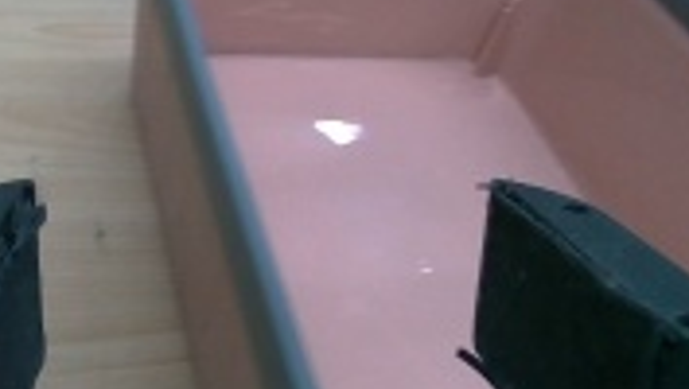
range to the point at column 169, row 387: 24cm
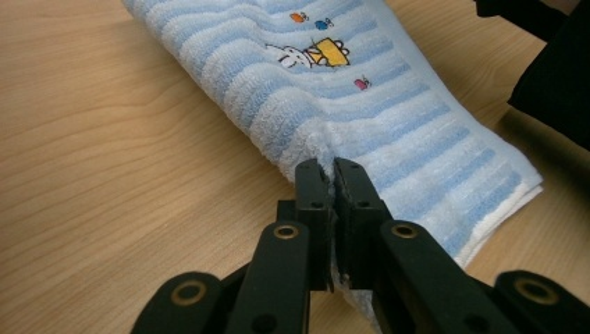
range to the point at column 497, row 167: 17cm
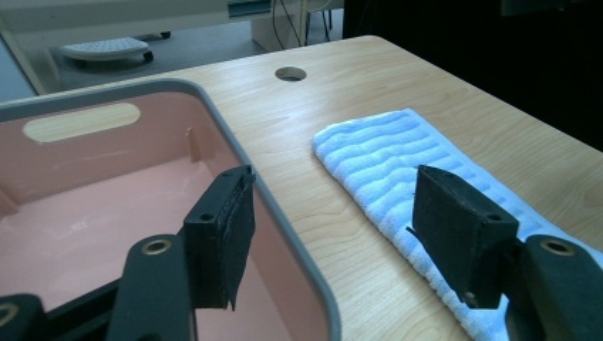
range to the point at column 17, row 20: 103cm
